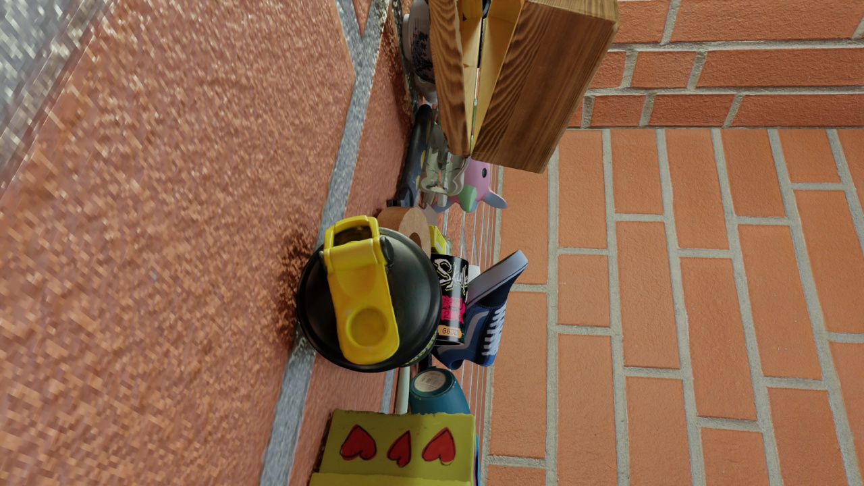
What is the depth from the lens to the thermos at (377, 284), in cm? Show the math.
Edge pixels: (367, 216), (367, 372)
Real size across the line of sight ≈ 12.0 cm
Apparent size = 372 - 216 = 156 px
Focal length ≈ 620 px
Distance from the camera = focal length * real size / apparent size = 620 * 12.0 / 156 = 47.7 cm
